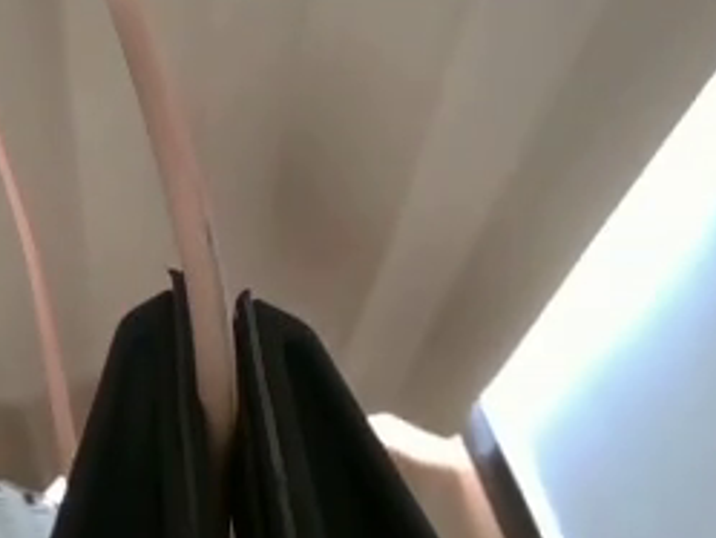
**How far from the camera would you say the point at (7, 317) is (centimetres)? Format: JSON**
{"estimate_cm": 85.9}

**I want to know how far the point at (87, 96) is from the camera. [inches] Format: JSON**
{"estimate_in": 26.8}

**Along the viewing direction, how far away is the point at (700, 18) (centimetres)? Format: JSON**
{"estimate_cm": 77.5}

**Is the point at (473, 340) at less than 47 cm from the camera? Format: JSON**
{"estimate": false}

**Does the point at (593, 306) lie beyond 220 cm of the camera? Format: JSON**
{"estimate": false}

